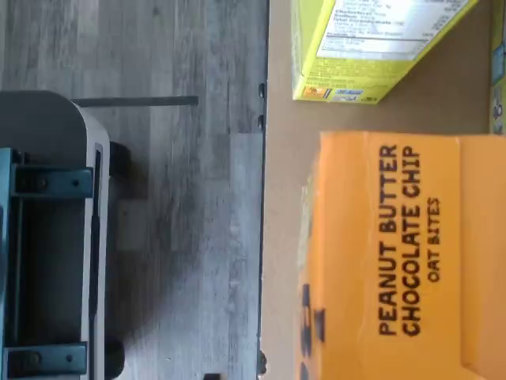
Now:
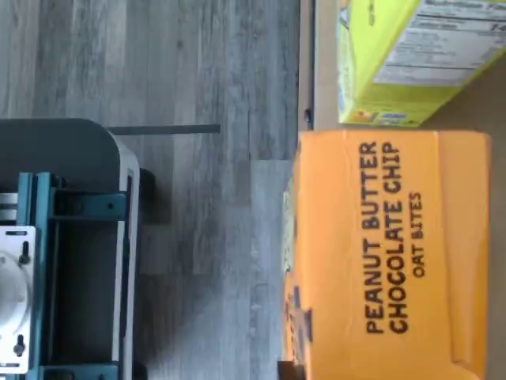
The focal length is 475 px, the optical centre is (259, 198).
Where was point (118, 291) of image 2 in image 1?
[87, 270]
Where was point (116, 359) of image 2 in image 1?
[86, 338]
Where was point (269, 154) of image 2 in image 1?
[249, 128]
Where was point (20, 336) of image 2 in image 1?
out of view
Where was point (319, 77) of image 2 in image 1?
[273, 49]
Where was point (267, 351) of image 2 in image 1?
[246, 326]
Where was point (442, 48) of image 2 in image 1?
[386, 17]
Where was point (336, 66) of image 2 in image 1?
[290, 35]
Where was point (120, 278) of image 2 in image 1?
[89, 256]
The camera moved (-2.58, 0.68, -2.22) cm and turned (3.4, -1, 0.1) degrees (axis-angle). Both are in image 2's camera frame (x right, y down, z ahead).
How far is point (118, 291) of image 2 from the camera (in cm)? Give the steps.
Match in image 1: (87, 270)
Lens distortion: small
With the camera's turn undone = (87, 270) rotated by (-3.4, 1, -0.1) degrees = (95, 299)
Shift in x = 95 - 118 = -23 px
Pixels from centre = 95 - 259 = -164 px
Depth = (focal length * move right - pixels from centre * move ahead) / shift = (475 * (-2.58) - (-164) * (-2.22)) / (-23) = (-1225.5 - 364.08) / (-23) = -1589.58 / (-23) = 69.1 cm
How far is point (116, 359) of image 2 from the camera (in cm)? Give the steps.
Match in image 1: (86, 338)
Lens distortion: small
With the camera's turn undone = (86, 338) rotated by (-3.4, 1, -0.1) degrees = (92, 369)
Shift in x = 92 - 116 = -24 px
Pixels from centre = 92 - 259 = -167 px
Depth = (focal length * move right - pixels from centre * move ahead) / shift = (475 * (-2.58) - (-167) * (-2.22)) / (-24) = (-1225.5 - 370.74) / (-24) = -1596.24 / (-24) = 66.5 cm
